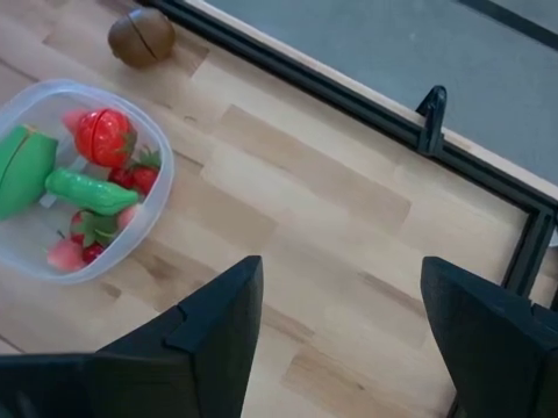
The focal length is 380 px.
- the long green pod breadth: 2.9 cm
- the long green pod camera depth: 33.1 cm
